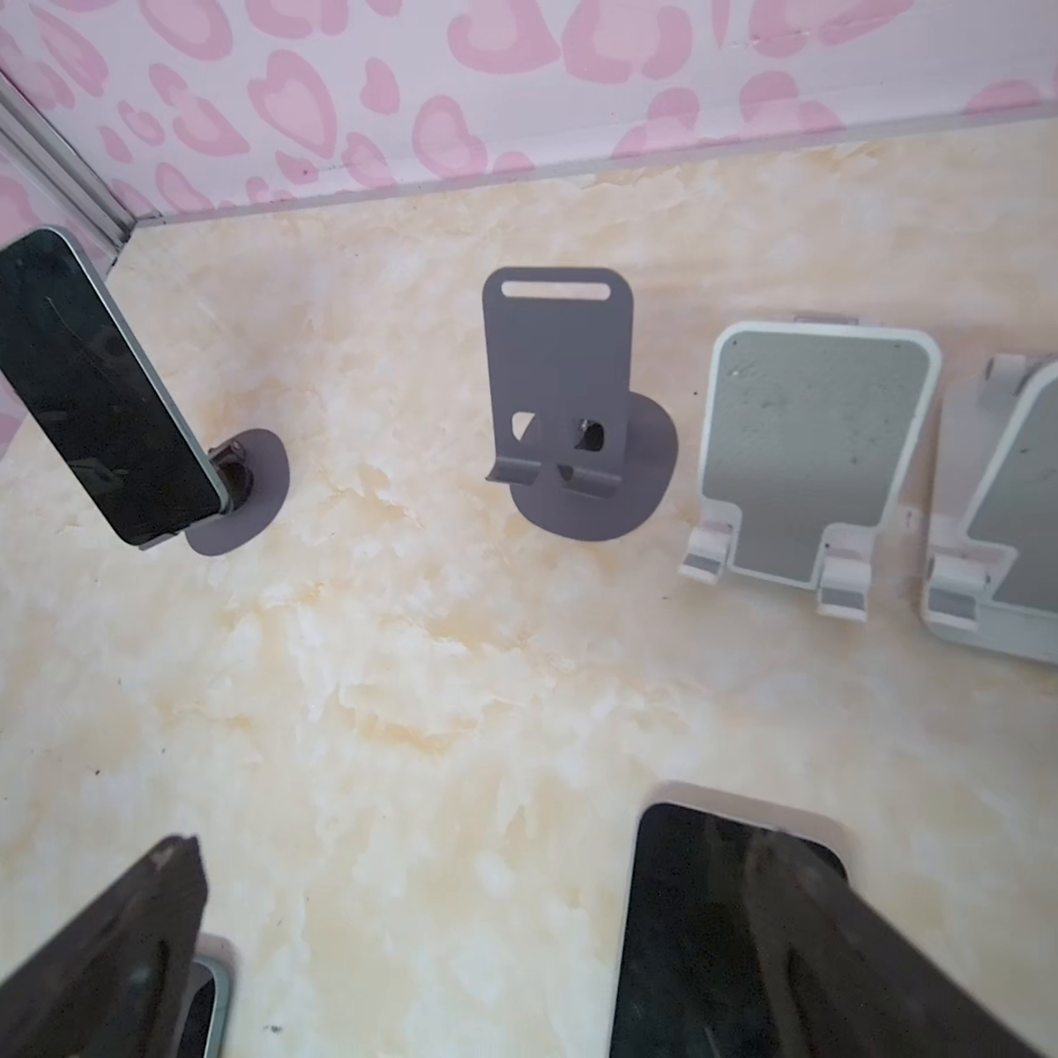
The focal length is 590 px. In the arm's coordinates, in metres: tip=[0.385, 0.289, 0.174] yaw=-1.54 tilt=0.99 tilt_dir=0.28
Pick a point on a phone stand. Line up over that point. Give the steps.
Phone stand: pixel (583, 438)
Spot straight below the gripper: (619, 868)
Offset right in the image ≈ 0.010 m (as if seen from straight overhead; perspective puts the point's pixel left of the landing spot)
Offset up in the image ≈ 0.153 m
Image right, in the arm's axes = (cos(yaw), sin(yaw)) = (cos(-1.54), sin(-1.54)) = (0.031, -1.000)
Image up, in the arm's axes = (-sin(yaw), cos(yaw)) = (1.000, 0.031)
Move = offset right · image right + offset up · image up = 0.010 · (0.031, -1.000) + 0.153 · (1.000, 0.031) = (0.153, -0.005) m
New position = tip + move = (0.385, 0.289) + (0.153, -0.005) = (0.538, 0.284) m
Length of the move = √(0.153² + (-0.005)²) = 0.153 m
Lined up before the move (within 0.02 m)? 0.153 ≥ 0.02, so no
